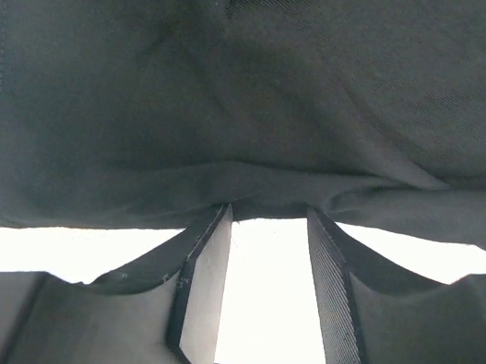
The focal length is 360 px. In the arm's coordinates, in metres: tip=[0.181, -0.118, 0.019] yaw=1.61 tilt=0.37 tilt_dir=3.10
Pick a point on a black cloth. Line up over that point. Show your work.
Black cloth: pixel (382, 85)
Where the gripper would land: (265, 204)
Gap right in the image ≈ 0.042 m
Gap up in the image ≈ 0.052 m
Image right, in the arm's axes = (cos(yaw), sin(yaw)) = (cos(1.61), sin(1.61)) = (-0.039, 0.999)
Image up, in the arm's axes = (-sin(yaw), cos(yaw)) = (-0.999, -0.039)
Move = gap right × image right + gap up × image up = 0.042 × (-0.039, 0.999) + 0.052 × (-0.999, -0.039) = (-0.054, 0.040) m
Target = tip + move = (0.181, -0.118) + (-0.054, 0.040) = (0.127, -0.078) m
Length of the move = √((-0.054)² + 0.040²) = 0.067 m
Already lined up (within 0.02 m)? 0.067 ≥ 0.02, so no
